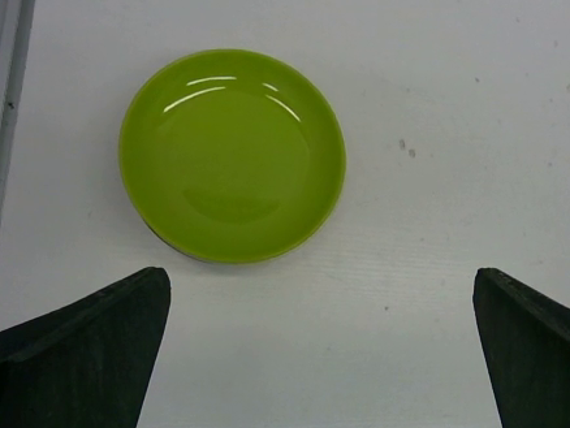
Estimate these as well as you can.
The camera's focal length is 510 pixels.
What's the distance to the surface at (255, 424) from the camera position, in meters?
~0.364 m
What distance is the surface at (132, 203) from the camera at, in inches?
~15.1 in
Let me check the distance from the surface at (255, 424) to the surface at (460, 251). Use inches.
~8.2 in
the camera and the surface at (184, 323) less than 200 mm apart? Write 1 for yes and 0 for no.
0
